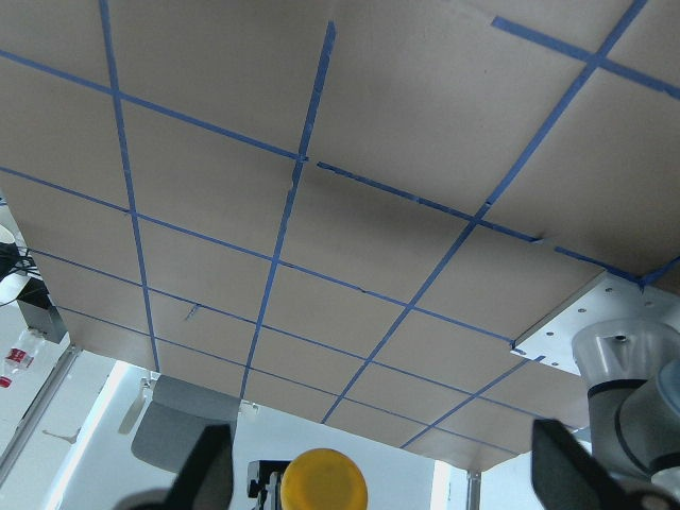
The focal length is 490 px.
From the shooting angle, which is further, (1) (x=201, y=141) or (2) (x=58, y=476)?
(2) (x=58, y=476)

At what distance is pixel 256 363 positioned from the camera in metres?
1.174

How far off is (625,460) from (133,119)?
0.749 metres

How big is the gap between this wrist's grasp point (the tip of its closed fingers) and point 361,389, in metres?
1.032

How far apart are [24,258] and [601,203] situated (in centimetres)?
116.2

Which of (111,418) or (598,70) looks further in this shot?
(111,418)

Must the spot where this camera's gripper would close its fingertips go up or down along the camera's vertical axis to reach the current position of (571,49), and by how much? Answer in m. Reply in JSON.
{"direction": "up", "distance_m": 0.245}

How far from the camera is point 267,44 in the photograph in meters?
0.512

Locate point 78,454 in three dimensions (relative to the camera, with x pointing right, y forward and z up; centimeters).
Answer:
(-117.8, 219.5, -88.9)

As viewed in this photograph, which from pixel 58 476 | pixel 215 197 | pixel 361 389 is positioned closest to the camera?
pixel 215 197

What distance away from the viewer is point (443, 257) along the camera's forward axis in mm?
721

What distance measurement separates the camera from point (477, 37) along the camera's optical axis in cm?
46.0

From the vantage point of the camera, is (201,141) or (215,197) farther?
(215,197)

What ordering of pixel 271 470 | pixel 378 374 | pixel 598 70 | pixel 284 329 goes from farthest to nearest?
pixel 378 374 > pixel 284 329 > pixel 598 70 > pixel 271 470

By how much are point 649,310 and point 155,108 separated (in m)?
0.721

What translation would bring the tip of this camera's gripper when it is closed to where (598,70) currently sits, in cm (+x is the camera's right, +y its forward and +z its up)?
(22.7, 29.9, 23.0)

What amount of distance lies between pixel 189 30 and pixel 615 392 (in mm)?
707

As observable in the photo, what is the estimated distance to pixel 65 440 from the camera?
220.9cm

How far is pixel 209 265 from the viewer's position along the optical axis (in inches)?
34.46

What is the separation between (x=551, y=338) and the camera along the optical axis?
804 millimetres

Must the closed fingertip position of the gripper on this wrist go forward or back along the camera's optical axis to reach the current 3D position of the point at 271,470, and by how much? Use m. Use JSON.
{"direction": "forward", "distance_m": 0.203}

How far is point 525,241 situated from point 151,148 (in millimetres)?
519

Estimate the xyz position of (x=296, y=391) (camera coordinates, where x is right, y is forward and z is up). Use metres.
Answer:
(-0.115, 1.258, -0.348)

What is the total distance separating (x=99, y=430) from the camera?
2.242 m

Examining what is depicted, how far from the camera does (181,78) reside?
0.569 metres

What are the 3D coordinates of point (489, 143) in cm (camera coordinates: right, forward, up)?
(16.3, 54.9, 12.3)

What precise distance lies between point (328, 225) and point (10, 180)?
1.751ft
